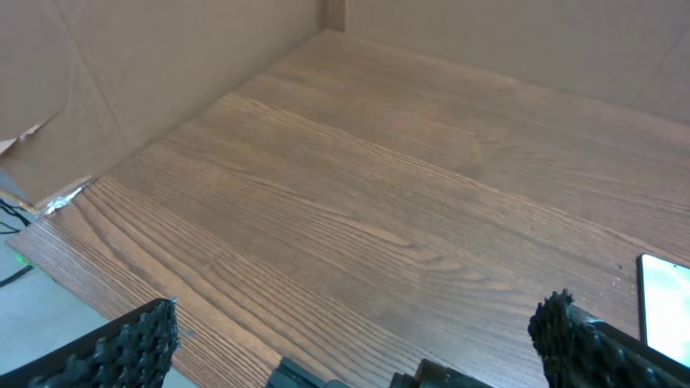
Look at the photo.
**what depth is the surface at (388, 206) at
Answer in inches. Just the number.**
20.0

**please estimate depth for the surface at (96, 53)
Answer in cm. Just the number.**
46.8

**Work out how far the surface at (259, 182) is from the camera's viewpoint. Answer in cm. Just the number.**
53.5

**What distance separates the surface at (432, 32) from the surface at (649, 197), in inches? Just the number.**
21.3

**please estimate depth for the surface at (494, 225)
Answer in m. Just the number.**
0.486

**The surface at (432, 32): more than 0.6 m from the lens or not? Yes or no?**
Yes

